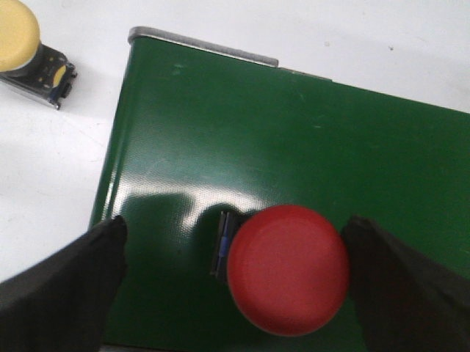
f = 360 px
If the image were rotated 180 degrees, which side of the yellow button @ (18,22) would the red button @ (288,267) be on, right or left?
Left.
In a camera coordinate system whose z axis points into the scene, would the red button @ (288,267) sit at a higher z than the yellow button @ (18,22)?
No.
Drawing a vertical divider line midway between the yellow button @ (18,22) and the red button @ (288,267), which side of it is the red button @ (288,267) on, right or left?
Right.
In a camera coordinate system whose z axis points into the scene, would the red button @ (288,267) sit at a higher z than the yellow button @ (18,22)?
No.
